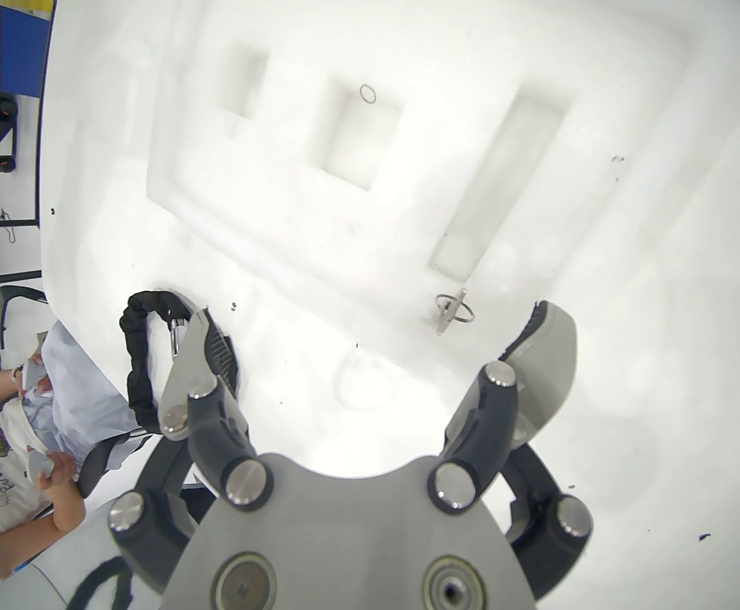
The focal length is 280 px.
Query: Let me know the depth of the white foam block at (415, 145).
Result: 140 mm
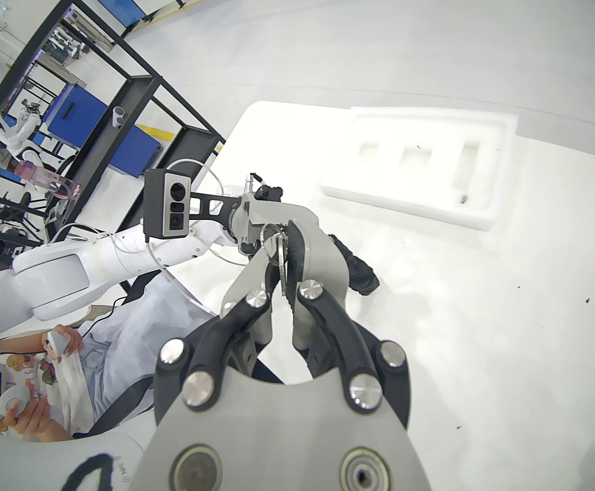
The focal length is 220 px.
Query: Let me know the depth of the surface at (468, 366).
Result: 306 mm
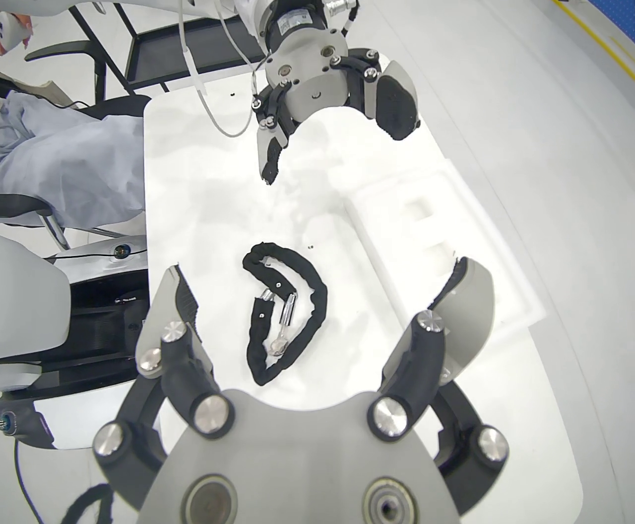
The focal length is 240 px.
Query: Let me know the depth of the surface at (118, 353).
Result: 671 mm
